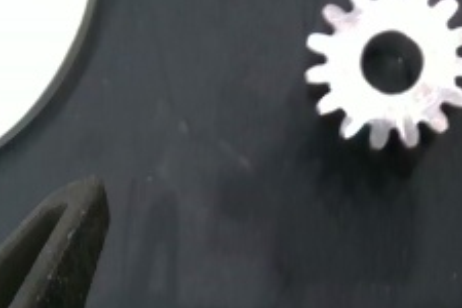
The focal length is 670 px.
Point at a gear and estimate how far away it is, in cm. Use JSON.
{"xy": [389, 13], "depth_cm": 16.2}
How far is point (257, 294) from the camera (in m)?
0.19
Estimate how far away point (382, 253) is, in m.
0.19
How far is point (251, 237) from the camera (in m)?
0.19
